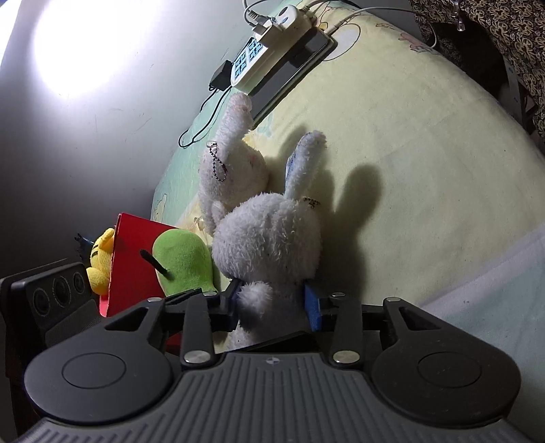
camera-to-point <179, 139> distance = 0.649 m
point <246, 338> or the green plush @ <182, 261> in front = point <246, 338>
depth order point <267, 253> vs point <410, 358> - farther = point <267, 253>
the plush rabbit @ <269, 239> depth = 0.128 m
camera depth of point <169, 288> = 0.267 m
